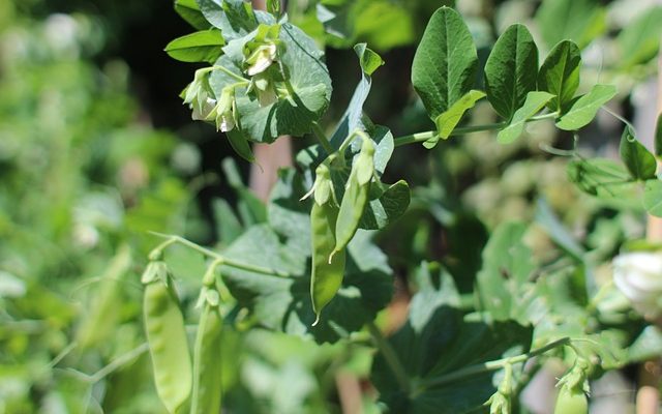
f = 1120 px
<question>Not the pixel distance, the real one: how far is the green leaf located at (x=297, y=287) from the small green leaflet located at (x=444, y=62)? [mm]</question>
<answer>134</answer>
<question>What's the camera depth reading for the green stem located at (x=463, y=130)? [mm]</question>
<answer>473</answer>
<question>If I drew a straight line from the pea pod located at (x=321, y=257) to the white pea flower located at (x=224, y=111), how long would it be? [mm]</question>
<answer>70</answer>
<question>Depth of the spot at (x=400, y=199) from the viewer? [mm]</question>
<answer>446</answer>
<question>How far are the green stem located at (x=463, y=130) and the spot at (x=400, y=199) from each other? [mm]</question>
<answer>49</answer>
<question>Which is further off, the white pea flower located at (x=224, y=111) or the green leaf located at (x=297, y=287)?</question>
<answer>green leaf</answer>
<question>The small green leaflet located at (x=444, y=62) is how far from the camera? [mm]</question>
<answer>477</answer>
